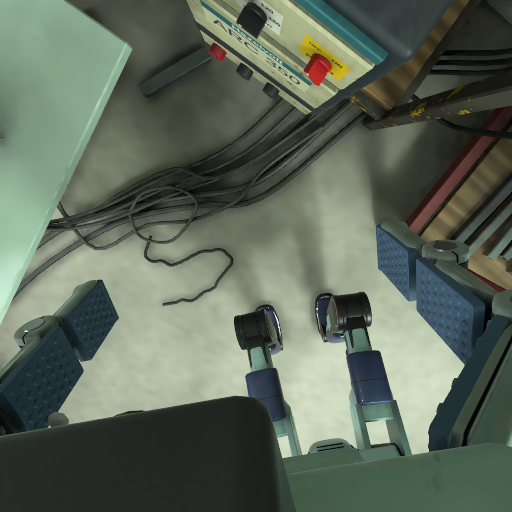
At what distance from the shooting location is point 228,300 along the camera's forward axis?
1.366 m

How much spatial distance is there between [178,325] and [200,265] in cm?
28.4

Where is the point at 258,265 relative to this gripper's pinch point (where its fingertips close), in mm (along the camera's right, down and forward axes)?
(18, 29, 1150)

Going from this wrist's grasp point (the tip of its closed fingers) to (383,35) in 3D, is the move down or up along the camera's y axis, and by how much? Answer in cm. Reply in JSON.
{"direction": "up", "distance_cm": 24.5}

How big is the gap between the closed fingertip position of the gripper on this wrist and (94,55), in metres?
0.320

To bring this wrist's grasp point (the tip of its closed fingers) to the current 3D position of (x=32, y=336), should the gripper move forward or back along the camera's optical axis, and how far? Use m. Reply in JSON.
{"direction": "back", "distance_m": 0.041}

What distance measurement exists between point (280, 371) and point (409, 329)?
0.574 meters

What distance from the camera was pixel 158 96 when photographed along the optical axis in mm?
1141

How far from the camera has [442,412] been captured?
0.224 ft

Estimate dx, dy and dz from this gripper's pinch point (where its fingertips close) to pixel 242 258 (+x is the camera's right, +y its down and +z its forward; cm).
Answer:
(-4.5, 0.1, 114.1)

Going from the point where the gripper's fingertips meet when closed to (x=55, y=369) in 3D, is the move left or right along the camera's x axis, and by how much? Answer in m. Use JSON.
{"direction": "left", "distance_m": 0.068}

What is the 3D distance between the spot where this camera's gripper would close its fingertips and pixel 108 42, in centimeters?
31.8

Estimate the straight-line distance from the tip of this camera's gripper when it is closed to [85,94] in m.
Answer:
0.312

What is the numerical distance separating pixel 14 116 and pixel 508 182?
47.47 inches

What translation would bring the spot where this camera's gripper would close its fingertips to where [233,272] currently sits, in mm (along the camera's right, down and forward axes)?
(-81, 56, 1159)

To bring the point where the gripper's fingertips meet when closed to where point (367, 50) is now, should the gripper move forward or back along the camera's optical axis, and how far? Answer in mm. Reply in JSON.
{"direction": "forward", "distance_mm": 205}

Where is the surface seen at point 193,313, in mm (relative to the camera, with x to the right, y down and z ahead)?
(-257, 237, 1383)

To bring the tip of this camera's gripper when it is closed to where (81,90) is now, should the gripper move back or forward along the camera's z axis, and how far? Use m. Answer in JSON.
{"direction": "forward", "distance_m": 0.185}

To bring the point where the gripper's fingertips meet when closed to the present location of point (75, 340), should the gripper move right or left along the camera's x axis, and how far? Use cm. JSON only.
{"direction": "left", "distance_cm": 7.0}

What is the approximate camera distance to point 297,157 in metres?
1.201
